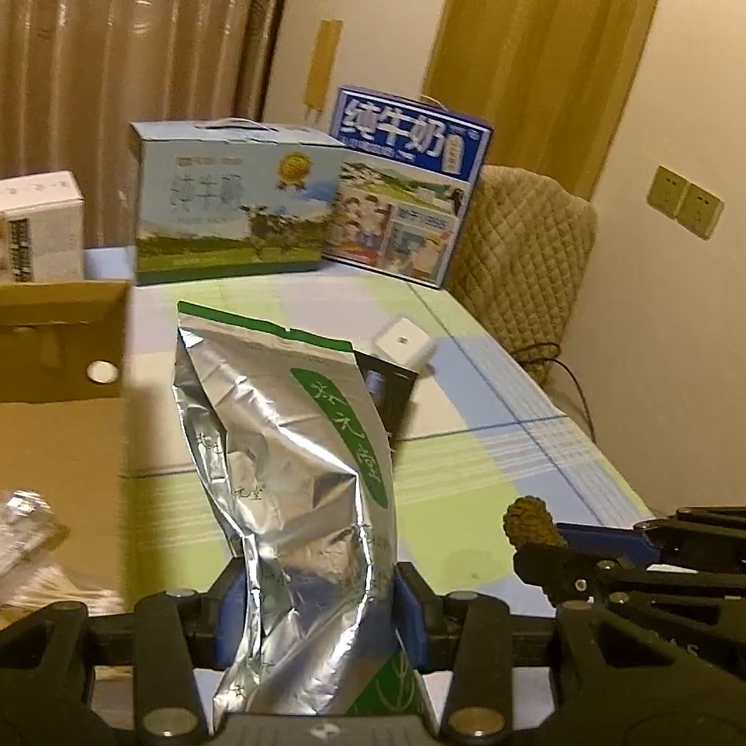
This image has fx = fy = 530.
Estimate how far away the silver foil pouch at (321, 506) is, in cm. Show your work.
Physical size ≈ 5.0 cm
Edge pixels: (218, 519), (394, 497)
Size in the image = √((394 − 218)² + (519 − 497)²) = 177 px
Depth = focal length × physical size ÷ size in the image = 530 × 5.0 ÷ 177 = 15.0 cm
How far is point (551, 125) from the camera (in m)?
0.814
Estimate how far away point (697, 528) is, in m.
0.179
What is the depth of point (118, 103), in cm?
118.3
